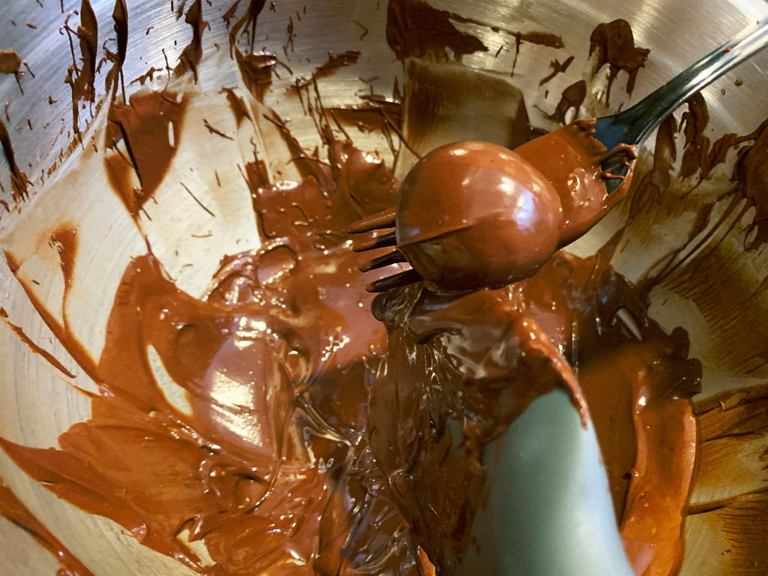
[INFO] required jaw opening for the chocolate-covered ball: 1.4 in.
[INFO] the chocolate-covered ball or the fork tine at (394, 281) in front: The chocolate-covered ball.
[INFO] the chocolate-covered ball at (477, 217) to the fork tine at (394, 281) straight line: 1.9 in.
